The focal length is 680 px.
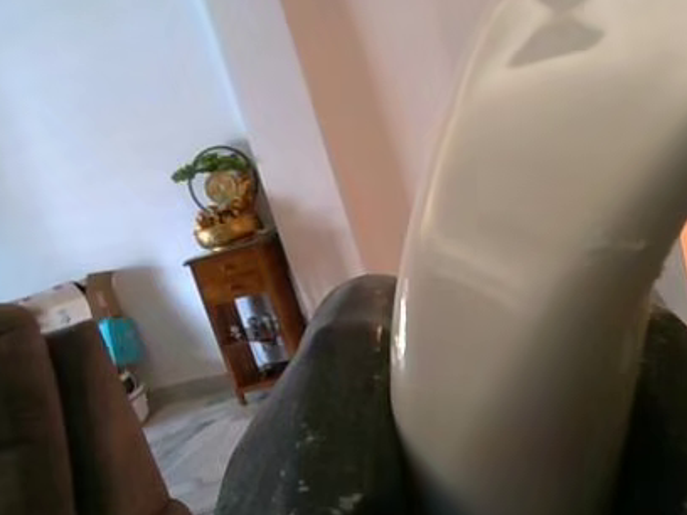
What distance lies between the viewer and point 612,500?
6.1 centimetres

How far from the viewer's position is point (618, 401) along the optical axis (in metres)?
0.057

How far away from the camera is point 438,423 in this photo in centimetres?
5.9

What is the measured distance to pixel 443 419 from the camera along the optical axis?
5.9 centimetres

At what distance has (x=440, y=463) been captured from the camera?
0.060m
